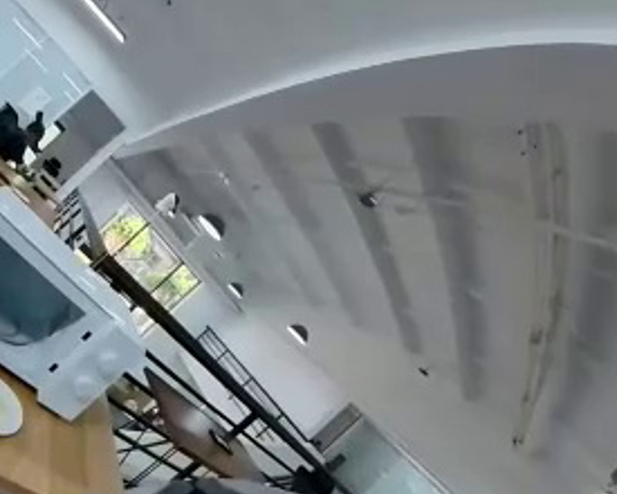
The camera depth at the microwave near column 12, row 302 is 57cm.
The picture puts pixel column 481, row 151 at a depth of 276cm.
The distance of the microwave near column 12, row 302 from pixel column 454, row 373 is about 557cm.
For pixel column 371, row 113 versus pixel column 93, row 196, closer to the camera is pixel column 371, row 113.
